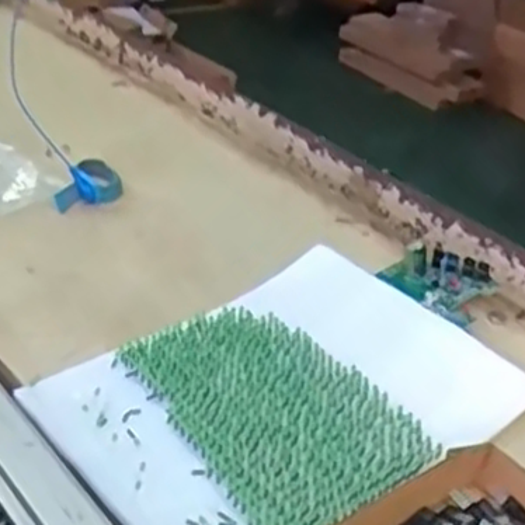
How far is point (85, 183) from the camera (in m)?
0.853
